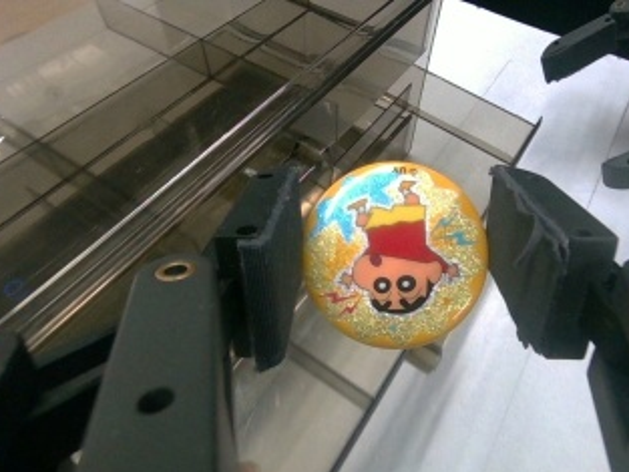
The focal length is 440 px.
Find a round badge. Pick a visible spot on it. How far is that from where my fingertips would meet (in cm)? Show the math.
Where the fingertips would meet: pixel (385, 222), depth ≈ 10.8 cm
Round badge: pixel (396, 238), depth ≈ 9.4 cm
Forward = object depth − fingertip depth = 9.4 − 10.8 = -1.4 cm
Right of the fingertips ≈ 0.2 cm
Down from the fingertips ≈ 0.4 cm
Distance = √(forward² + right² + down²) = √((-1.4)² + 0.2² + 0.4²) = 1.5 cm
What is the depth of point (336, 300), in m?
0.095
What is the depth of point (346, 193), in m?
0.095
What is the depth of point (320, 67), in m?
0.145
